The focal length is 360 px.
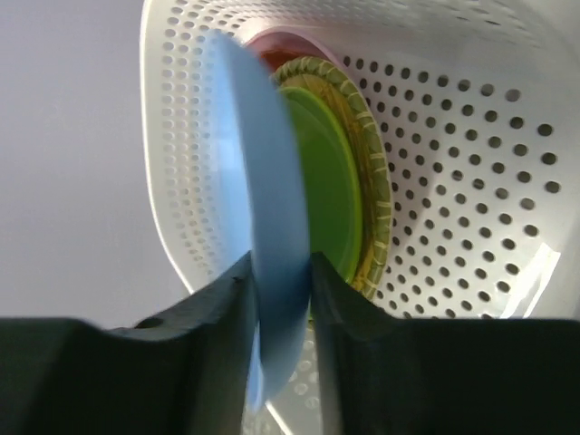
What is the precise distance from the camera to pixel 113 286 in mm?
578

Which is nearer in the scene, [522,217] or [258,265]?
[258,265]

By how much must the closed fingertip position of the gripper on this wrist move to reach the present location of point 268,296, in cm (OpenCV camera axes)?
(-0.4, 1.0, -2.6)

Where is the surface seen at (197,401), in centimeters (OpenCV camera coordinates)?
(-1.8, 3.3, 6.3)

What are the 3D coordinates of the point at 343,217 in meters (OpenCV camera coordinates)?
(0.024, 0.001, 0.185)

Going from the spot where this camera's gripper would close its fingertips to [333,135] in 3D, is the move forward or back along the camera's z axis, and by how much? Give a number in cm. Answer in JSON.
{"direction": "forward", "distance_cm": 3.6}

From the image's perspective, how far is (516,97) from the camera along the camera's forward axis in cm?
15.6

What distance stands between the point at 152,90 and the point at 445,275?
0.28 metres

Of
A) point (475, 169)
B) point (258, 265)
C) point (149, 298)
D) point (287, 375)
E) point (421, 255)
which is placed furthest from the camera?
point (149, 298)

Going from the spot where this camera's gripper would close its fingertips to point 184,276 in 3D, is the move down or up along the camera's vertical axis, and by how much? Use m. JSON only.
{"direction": "down", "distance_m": 0.036}

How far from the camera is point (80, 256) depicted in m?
0.52

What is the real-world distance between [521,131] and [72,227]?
53.0 centimetres

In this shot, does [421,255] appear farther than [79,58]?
No

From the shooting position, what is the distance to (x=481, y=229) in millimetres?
178

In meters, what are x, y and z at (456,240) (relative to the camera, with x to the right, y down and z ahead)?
(0.086, 0.013, 0.190)

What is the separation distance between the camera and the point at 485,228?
0.581 ft

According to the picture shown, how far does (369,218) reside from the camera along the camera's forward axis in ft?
0.57

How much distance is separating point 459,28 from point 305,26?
116 millimetres

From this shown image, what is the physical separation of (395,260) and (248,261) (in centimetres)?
12.7

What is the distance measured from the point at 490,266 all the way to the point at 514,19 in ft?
0.37

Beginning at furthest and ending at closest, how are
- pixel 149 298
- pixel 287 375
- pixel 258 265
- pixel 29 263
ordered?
1. pixel 149 298
2. pixel 29 263
3. pixel 287 375
4. pixel 258 265

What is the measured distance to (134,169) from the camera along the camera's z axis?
499mm

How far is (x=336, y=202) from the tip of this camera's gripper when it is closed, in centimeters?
5.3

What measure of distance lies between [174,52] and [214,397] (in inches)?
11.97

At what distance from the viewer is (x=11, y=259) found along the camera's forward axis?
46.0cm

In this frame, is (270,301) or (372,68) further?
(372,68)

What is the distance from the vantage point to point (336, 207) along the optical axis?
0.19m
